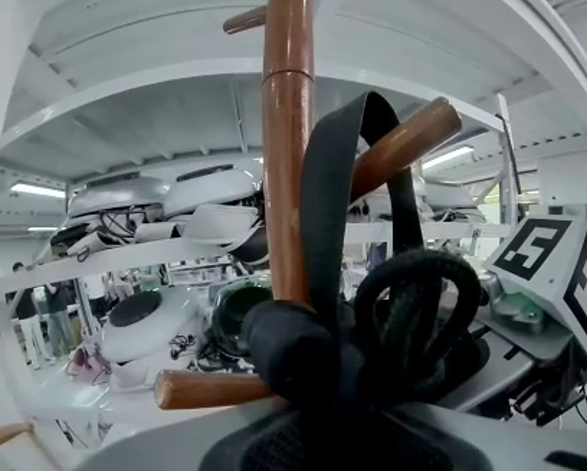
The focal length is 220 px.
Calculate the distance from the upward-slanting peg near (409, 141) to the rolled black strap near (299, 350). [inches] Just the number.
4.2

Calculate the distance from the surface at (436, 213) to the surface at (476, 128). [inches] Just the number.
16.1

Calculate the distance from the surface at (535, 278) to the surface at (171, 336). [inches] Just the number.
33.0

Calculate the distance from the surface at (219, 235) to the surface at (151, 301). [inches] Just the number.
18.9

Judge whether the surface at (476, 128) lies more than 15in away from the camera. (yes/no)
yes

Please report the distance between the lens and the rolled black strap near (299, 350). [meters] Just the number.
0.080

